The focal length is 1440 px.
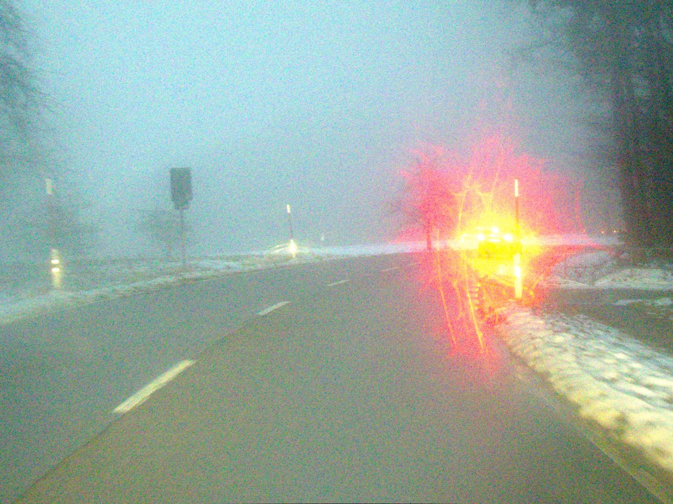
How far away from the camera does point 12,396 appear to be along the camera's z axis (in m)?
12.6

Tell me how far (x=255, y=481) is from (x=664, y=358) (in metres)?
8.01

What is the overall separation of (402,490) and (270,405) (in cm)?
377

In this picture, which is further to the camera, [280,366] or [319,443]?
[280,366]

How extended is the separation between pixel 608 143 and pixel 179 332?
25605 millimetres

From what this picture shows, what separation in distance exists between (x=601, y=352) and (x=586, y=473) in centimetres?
681

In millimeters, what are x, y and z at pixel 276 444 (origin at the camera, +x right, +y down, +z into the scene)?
(-415, 1317, 9946)

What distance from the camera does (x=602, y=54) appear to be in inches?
1680

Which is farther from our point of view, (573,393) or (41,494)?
(573,393)

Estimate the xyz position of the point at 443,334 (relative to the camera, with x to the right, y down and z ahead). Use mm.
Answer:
(1488, 1148, 20144)

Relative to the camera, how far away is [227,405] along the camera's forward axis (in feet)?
38.9

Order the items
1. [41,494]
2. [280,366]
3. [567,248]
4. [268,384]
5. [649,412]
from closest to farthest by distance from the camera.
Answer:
[41,494] < [649,412] < [268,384] < [280,366] < [567,248]

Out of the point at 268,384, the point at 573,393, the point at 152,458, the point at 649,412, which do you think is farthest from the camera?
the point at 268,384

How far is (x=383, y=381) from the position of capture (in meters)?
14.0

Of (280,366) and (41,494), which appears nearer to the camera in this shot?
(41,494)

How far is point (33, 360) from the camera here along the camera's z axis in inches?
635

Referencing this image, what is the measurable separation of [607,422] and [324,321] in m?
11.1

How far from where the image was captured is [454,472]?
8.96 meters

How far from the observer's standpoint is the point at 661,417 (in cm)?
1050

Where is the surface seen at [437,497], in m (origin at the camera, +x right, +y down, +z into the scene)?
(0.57, 1.38, 8.13)

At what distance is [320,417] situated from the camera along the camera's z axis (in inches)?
443

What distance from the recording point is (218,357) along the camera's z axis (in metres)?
16.3

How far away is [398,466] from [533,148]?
1737 cm
